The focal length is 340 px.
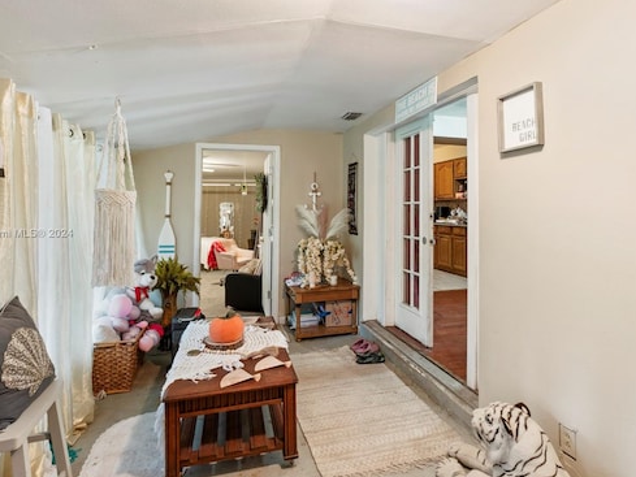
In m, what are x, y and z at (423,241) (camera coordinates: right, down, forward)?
(0.91, 0.02, 2.92)

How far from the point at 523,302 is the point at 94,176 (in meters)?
2.64

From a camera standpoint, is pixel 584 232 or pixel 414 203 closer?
pixel 584 232

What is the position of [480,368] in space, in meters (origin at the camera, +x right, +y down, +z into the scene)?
(0.94, 0.75, 1.96)

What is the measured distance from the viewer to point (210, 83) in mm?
2139

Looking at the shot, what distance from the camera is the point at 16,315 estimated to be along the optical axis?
128 centimetres

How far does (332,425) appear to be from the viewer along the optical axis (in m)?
2.06

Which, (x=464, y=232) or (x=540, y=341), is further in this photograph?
(x=464, y=232)

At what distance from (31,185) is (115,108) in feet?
2.62

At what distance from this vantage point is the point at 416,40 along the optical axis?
1777 mm

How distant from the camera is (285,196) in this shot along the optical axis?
12.9ft

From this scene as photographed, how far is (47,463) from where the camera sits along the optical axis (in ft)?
5.40

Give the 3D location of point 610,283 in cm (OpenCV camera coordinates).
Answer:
(111, 17, 128)

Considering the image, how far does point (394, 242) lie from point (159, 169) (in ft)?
8.70

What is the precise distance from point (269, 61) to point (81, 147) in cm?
126

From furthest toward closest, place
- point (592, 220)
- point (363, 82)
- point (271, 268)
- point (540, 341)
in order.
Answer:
1. point (271, 268)
2. point (363, 82)
3. point (540, 341)
4. point (592, 220)

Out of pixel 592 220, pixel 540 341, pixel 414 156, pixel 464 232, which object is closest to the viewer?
pixel 592 220

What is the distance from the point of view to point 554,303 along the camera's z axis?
1.50 meters

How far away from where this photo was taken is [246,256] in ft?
24.2

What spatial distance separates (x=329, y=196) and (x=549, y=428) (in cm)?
303

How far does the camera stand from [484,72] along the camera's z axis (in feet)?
6.09

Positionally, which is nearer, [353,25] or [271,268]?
[353,25]

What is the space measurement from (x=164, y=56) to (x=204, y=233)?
7.58m
